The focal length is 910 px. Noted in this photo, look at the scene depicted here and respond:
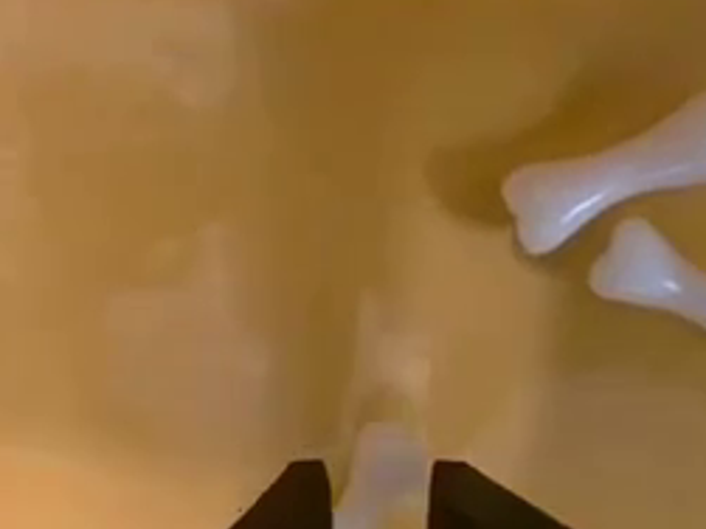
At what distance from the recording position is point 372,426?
115mm

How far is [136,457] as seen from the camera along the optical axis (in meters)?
0.120

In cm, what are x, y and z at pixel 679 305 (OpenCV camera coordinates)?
(3.7, 0.5, 10.6)

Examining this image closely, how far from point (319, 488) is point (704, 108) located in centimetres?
5.7

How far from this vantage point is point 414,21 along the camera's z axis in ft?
0.329

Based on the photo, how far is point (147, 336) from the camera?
4.48 inches

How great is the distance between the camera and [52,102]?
10.5 centimetres

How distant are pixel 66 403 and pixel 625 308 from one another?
0.234 ft

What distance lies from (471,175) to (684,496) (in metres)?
0.049

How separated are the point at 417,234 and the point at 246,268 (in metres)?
0.021

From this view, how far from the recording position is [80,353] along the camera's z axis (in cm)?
11.5

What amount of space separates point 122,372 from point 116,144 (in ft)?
0.096

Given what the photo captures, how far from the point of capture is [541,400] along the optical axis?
112 millimetres

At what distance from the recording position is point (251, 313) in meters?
0.112

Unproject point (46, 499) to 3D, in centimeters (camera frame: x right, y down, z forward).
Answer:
(-4.3, 3.3, 12.3)

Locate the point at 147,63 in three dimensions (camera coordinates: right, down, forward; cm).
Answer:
(-2.3, -2.2, 10.3)

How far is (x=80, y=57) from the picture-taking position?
0.104 m

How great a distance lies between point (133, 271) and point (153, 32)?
2.8 cm
